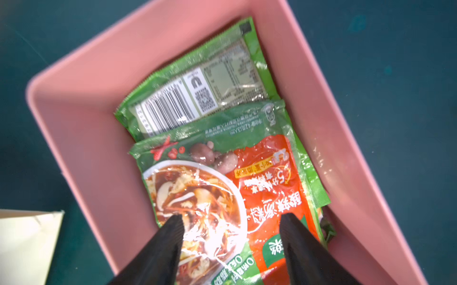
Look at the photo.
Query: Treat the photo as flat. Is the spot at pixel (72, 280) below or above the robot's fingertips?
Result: In the photo, the spot at pixel (72, 280) is below the robot's fingertips.
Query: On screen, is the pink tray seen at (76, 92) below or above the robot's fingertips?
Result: In the shot, the pink tray seen at (76, 92) is above the robot's fingertips.
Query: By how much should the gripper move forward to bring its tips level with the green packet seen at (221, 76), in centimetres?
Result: 7.7 cm forward.
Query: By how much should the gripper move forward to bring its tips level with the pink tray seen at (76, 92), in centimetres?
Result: 5.3 cm forward.
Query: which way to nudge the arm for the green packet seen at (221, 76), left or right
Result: It's left for the green packet seen at (221, 76).
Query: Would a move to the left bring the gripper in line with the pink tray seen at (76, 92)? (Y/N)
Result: Y
